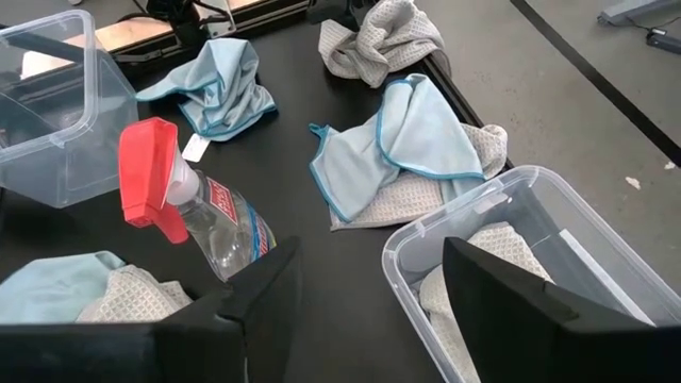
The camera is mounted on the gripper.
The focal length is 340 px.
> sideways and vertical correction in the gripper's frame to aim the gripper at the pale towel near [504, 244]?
right 0.158 meters, down 0.118 meters
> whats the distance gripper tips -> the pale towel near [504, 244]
0.294 meters
